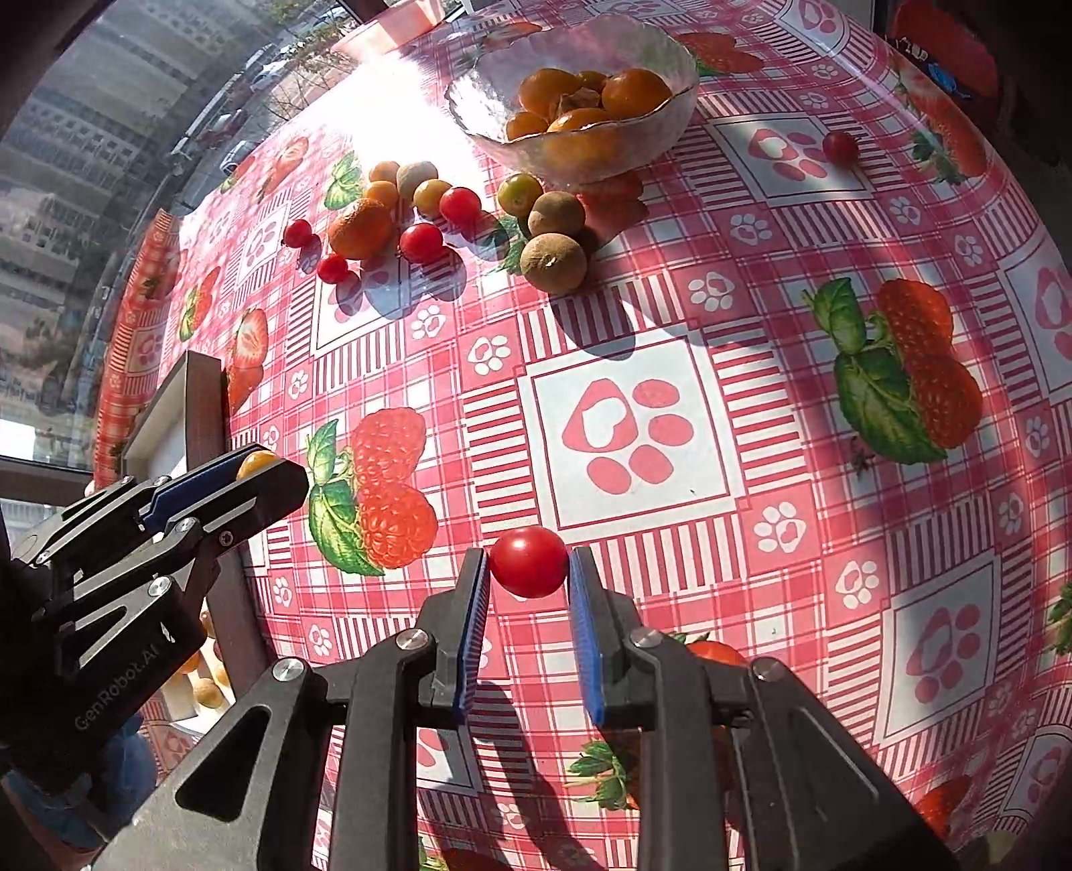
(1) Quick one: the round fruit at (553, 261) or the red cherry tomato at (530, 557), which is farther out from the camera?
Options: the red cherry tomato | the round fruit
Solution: the round fruit
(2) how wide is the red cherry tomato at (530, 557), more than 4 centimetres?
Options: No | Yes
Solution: No
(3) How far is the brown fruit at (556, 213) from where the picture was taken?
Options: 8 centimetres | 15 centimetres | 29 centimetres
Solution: 15 centimetres
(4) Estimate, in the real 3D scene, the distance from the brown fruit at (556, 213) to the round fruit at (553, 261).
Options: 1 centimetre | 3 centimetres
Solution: 3 centimetres
